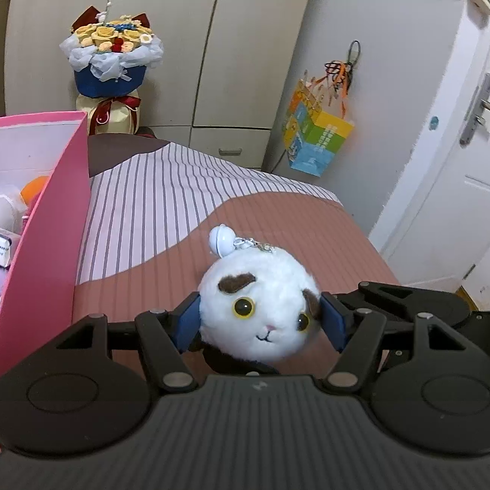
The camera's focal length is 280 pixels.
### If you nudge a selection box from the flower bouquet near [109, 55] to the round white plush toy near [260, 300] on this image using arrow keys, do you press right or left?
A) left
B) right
B

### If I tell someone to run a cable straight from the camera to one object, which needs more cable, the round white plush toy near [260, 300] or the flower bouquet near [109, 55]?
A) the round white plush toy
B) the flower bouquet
B

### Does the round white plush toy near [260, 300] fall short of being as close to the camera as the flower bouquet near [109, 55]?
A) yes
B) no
B

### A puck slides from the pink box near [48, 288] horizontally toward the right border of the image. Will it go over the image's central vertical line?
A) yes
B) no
A

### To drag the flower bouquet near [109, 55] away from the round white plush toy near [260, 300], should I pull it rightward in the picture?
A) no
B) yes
A

